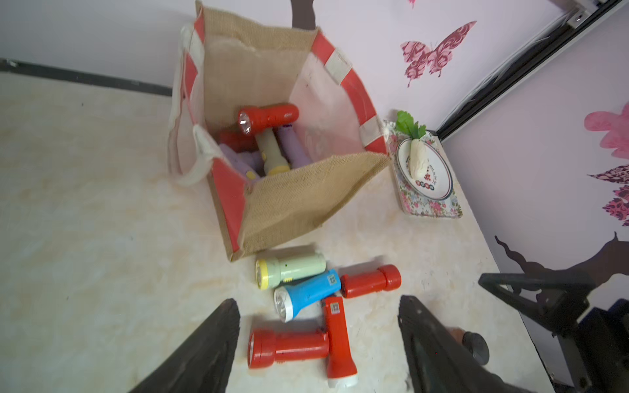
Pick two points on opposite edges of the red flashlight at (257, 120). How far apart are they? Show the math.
Real span ≈ 12.4 cm
Endpoints: (236, 122), (298, 117)
Apparent span = √((298 - 236)² + (122 - 117)²) = 62 px
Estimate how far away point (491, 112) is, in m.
0.72
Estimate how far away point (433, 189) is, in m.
0.64
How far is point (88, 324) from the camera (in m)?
0.28
